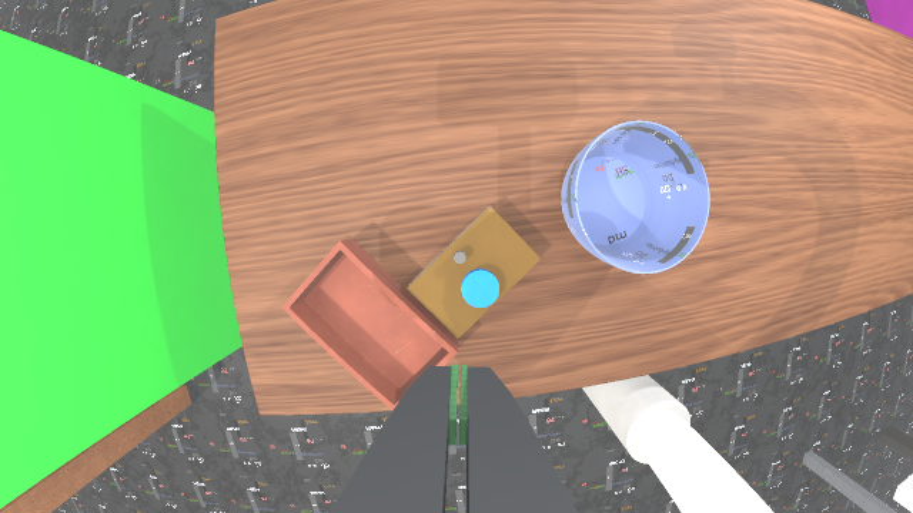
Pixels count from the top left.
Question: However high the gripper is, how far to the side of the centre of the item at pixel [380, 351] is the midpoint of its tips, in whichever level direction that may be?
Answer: 0.11 m

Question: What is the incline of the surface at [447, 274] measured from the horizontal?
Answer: 0°

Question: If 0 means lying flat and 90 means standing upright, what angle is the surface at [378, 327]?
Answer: 0°

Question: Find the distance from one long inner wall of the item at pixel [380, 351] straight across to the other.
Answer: 0.08 m

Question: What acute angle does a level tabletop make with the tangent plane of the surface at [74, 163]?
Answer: 90°

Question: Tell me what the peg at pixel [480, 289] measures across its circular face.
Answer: 0.04 m

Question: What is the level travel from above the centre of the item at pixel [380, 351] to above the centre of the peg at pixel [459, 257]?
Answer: 0.11 m

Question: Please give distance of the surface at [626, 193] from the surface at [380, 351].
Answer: 0.32 m

